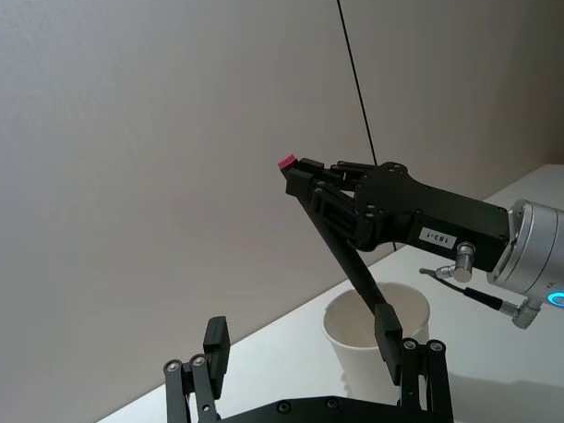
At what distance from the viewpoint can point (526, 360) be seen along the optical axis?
36.5 cm

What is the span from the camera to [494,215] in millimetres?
224

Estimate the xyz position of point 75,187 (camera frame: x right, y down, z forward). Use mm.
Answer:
(-231, -27, 407)

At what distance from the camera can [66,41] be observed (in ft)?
1.242

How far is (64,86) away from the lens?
385 millimetres

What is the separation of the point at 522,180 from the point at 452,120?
24.5 cm

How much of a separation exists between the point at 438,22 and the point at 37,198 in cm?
63.0

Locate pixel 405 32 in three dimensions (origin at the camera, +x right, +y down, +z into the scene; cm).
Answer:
(19.5, -28.2, 56.0)

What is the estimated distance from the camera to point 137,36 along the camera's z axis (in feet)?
1.333

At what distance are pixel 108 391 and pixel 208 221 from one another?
24.6cm

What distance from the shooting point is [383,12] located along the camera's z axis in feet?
1.760

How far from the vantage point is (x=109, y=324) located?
0.449 m

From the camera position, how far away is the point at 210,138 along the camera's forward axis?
463 mm

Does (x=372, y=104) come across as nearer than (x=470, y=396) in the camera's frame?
No

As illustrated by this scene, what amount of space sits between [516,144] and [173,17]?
684mm

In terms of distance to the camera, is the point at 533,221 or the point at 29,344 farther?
the point at 29,344

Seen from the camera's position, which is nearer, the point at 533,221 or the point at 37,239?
the point at 533,221

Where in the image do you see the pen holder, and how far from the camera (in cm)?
(366, 356), 26.9 cm

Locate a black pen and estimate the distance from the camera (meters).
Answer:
[345, 254], 0.271 meters
